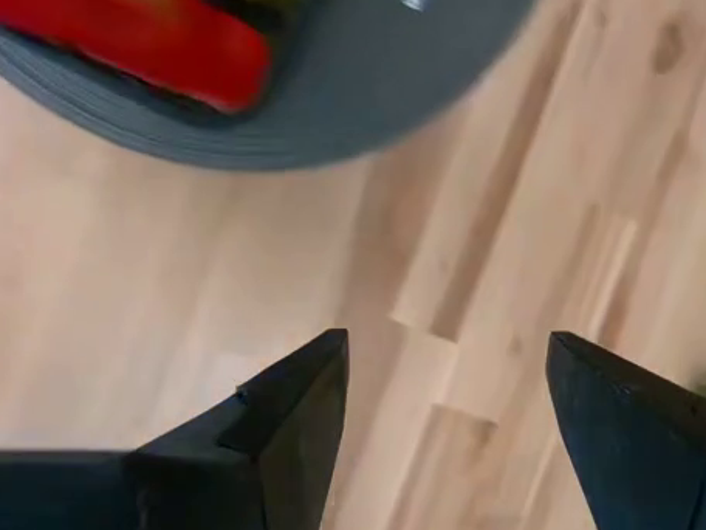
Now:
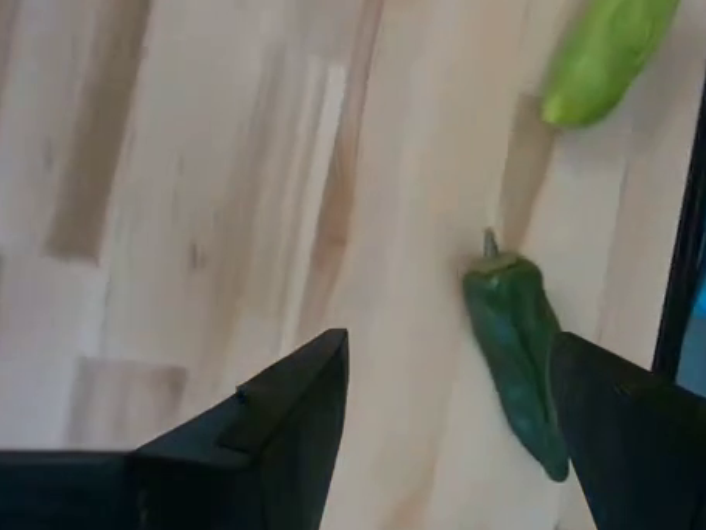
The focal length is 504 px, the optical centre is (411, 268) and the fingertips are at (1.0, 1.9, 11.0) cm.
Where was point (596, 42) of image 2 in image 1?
out of view
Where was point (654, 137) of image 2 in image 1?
out of view
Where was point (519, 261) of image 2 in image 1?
out of view
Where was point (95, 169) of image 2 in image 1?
[467, 279]
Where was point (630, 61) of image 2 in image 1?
out of view
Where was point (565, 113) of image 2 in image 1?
out of view
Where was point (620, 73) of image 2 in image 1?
out of view
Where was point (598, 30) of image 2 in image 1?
out of view
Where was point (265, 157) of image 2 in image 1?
[573, 278]
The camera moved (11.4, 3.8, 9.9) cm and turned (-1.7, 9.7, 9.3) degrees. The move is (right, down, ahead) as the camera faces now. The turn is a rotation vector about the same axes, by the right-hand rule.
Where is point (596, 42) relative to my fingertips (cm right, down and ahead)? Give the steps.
Match in image 1: out of view, so can't triangulate
Depth by eye ≈ 24.9 cm
Right of the camera = (x - centre x) * depth / focal length = (596 - 411) * 24.9 / 504 = 9.1 cm
Down from the camera = (y - centre y) * depth / focal length = (42 - 268) * 24.9 / 504 = -11.2 cm
Offset = (right, down, depth) - fingertips = (9.1, -11.2, 24.9) - (1.0, 1.9, 11.0) = (8.1, -13.1, 13.9) cm
Between the fingers? no
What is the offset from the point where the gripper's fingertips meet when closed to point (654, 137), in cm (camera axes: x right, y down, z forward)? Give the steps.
Match in image 1: out of view, so can't triangulate
Depth by eye ≈ 31.1 cm
Right of the camera ≈ 15.1 cm
Down from the camera ≈ -8.2 cm
Offset = (right, down, depth) - fingertips = (15.1, -8.2, 31.1) - (1.0, 1.9, 11.0) = (14.1, -10.1, 20.1) cm
Between the fingers? no
